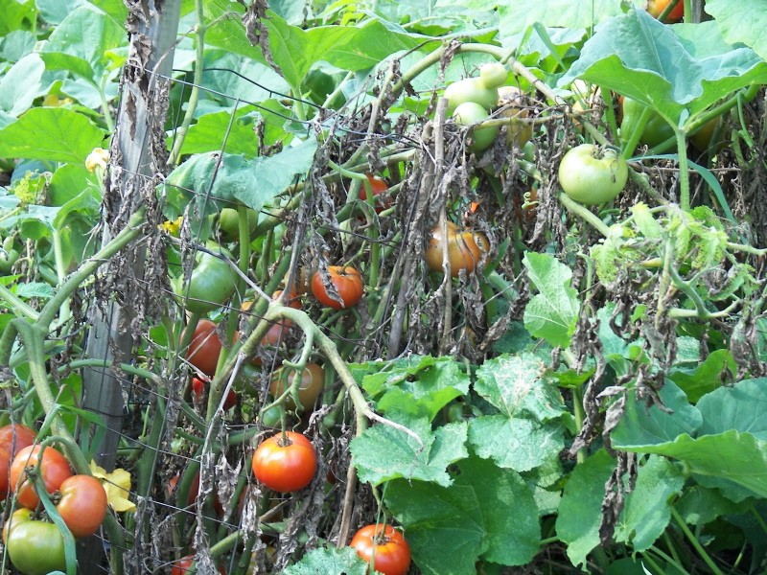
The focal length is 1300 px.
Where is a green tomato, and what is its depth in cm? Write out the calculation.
Pixel: (592, 173)
Edge pixels: (559, 172), (628, 175)
Apparent size = √((628 − 559)² + (175 − 172)²) = 69 px
True size ≈ 7.3 cm
Depth = focal length × true size ÷ apparent size = 1300 × 7.3 ÷ 69 = 137.5 cm
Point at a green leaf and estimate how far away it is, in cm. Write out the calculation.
Pixel: (334, 46)
Edge pixels: (272, 50), (435, 42)
Apparent size = √((435 − 272)² + (50 − 42)²) = 163 px
True size ≈ 20.1 cm
Depth = focal length × true size ÷ apparent size = 1300 × 20.1 ÷ 163 = 160.3 cm
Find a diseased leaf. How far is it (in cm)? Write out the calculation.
Pixel: (550, 300)
Edge pixels: (543, 254), (559, 346)
Apparent size = √((559 − 543)² + (346 − 254)²) = 93 px
True size ≈ 9.6 cm
Depth = focal length × true size ÷ apparent size = 1300 × 9.6 ÷ 93 = 134.2 cm
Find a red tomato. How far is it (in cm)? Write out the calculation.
Pixel: (285, 462)
Edge pixels: (251, 468), (316, 456)
Apparent size = √((316 − 251)² + (468 − 456)²) = 66 px
True size ≈ 6.6 cm
Depth = focal length × true size ÷ apparent size = 1300 × 6.6 ÷ 66 = 130.0 cm
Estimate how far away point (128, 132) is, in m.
1.462
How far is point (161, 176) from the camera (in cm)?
137.2
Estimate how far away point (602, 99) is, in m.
1.497
